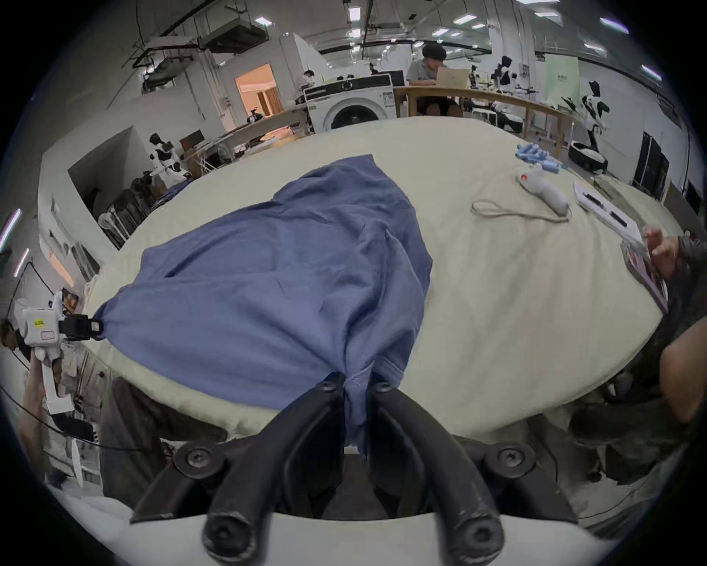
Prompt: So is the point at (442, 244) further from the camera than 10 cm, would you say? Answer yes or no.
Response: yes

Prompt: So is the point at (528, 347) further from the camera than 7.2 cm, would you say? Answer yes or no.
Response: yes

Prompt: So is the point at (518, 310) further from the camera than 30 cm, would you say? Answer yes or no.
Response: no

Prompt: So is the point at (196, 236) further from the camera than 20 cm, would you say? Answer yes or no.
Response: yes

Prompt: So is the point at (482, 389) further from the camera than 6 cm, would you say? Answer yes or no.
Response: yes

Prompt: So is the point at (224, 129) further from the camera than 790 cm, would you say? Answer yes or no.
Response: no

